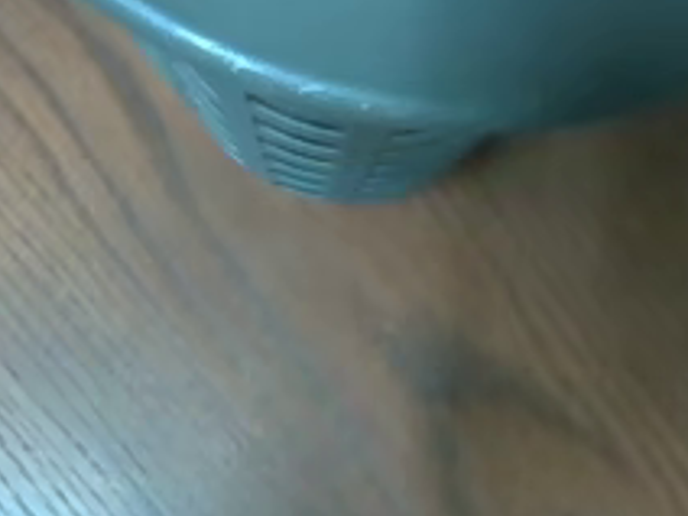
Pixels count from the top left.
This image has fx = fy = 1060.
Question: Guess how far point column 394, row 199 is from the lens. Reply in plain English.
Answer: About 40.9 cm from the camera.

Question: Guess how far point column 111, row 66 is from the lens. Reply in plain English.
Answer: About 41.5 cm from the camera.

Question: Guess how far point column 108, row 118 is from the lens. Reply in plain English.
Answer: About 41.1 cm from the camera.

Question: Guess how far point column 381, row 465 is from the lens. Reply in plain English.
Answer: About 39.2 cm from the camera.

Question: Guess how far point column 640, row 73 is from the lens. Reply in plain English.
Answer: About 14.2 cm from the camera.

